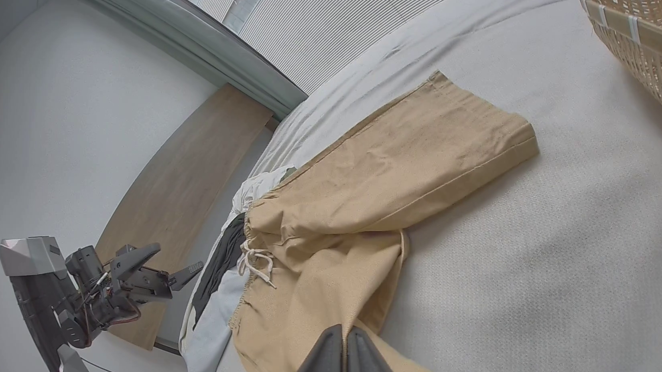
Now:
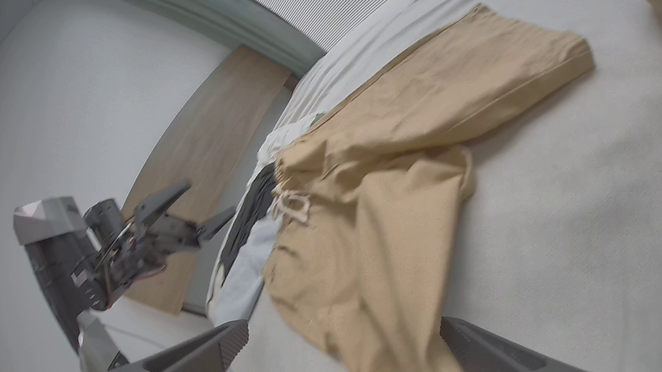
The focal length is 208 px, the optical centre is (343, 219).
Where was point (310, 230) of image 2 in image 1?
[273, 290]
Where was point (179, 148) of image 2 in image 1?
[158, 184]
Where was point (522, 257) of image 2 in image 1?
[435, 348]
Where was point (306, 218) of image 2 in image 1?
[269, 278]
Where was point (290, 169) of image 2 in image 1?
[256, 230]
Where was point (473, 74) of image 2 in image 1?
[420, 154]
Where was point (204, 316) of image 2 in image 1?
[177, 352]
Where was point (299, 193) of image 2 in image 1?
[264, 251]
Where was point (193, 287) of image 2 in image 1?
[166, 324]
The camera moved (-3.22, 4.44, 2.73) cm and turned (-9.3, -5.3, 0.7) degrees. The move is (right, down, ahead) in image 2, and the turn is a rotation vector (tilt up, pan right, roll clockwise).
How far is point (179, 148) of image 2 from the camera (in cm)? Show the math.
Match in image 1: (158, 184)
Lens distortion: too large to triangulate
Estimated depth ~ 77.1 cm
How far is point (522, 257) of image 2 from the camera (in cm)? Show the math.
Match in image 1: (435, 348)
Lens distortion: too large to triangulate
Estimated depth ~ 10.0 cm
